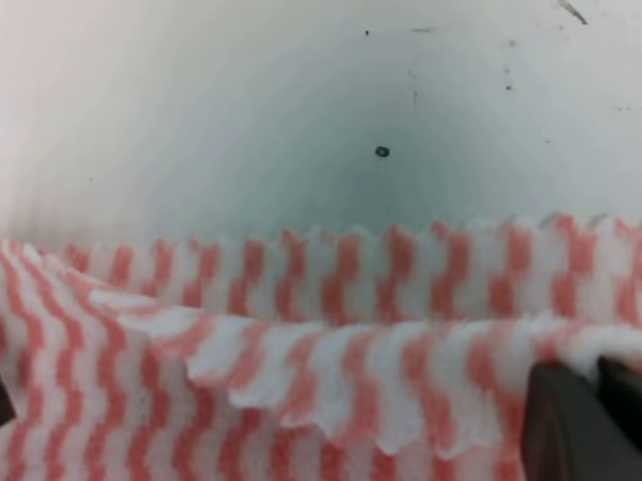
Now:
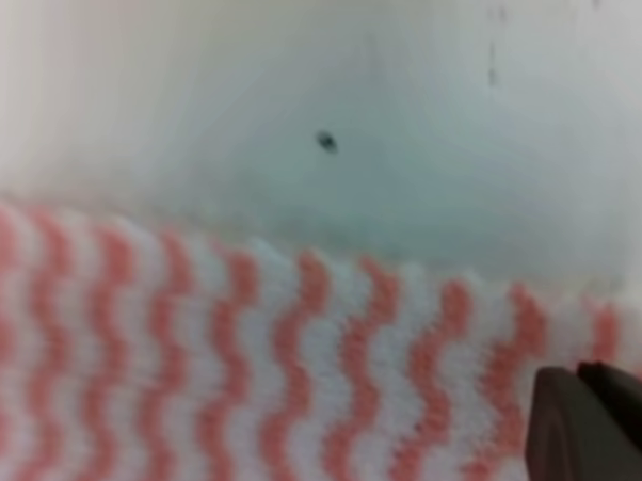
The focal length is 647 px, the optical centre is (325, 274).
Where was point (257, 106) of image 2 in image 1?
[314, 113]
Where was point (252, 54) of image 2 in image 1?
[307, 75]
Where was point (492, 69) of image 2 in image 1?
[502, 60]
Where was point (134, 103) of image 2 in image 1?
[218, 125]
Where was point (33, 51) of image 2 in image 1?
[140, 95]
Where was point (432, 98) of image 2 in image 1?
[455, 88]
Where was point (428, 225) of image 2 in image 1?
[461, 190]
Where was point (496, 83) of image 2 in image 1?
[506, 70]
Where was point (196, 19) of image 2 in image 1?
[263, 55]
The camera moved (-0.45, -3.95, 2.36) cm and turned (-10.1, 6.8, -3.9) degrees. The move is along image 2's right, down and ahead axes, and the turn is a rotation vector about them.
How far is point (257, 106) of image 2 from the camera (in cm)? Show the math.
Match in image 1: (314, 113)
Lens distortion: small
Corrected for the turn = (314, 113) rotated by (10.1, -6.8, 3.9) degrees = (249, -20)
Disparity in y = -20 − 106 = -126 px
Pixels from centre = -20 − 274 = -294 px
Depth = (focal length × move down − pixels from centre × move ahead) / disparity = (647 × (-3.95) − (-294) × 2.36) / (-126) = (-2555.65 − (-693.84)) / (-126) = -1861.81 / (-126) = 14.8 cm
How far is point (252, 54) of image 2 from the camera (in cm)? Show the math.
Match in image 1: (307, 75)
Lens distortion: small
Corrected for the turn = (307, 75) rotated by (10.1, -6.8, 3.9) degrees = (244, -65)
Disparity in y = -65 − 54 = -119 px
Pixels from centre = -65 − 274 = -339 px
Depth = (focal length × move down − pixels from centre × move ahead) / disparity = (647 × (-3.95) − (-339) × 2.36) / (-119) = (-2555.65 − (-800.04)) / (-119) = -1755.61 / (-119) = 14.8 cm
